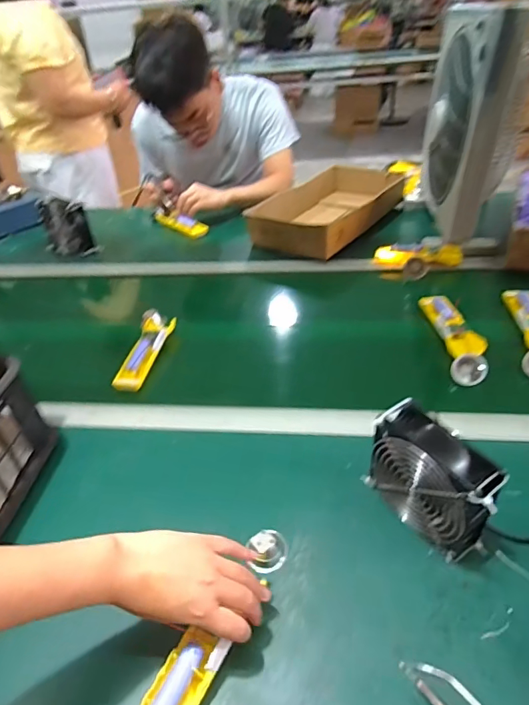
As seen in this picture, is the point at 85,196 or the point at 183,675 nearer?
the point at 183,675

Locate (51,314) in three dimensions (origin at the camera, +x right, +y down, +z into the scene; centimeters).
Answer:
(-60.0, -10.8, 128.1)

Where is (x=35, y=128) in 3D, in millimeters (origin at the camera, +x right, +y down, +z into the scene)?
(-690, -674, 1370)

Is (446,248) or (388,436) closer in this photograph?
(388,436)

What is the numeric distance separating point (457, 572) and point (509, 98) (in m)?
0.71

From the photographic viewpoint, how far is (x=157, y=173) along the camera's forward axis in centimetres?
129.8

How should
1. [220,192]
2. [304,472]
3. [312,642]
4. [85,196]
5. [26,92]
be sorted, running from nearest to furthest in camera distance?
[312,642] < [304,472] < [220,192] < [26,92] < [85,196]

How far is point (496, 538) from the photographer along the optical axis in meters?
0.47

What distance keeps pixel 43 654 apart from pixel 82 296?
1.08m

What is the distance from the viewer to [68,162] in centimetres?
142.0

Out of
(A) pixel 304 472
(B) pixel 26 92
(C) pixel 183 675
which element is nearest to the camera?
(C) pixel 183 675

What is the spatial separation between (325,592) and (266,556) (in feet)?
0.22

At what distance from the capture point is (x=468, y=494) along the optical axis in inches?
15.38

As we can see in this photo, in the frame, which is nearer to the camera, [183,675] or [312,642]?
[183,675]

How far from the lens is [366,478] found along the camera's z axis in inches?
20.85

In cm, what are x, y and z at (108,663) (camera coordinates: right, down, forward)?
(-15.6, 31.0, 45.3)

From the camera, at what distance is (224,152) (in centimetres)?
127.6

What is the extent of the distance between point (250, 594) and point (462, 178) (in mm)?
766

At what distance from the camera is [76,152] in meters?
1.44

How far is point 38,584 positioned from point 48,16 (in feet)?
4.51

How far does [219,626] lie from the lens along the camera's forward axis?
36.2 centimetres

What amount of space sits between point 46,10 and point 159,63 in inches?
17.50

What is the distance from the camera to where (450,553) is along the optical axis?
0.45 metres
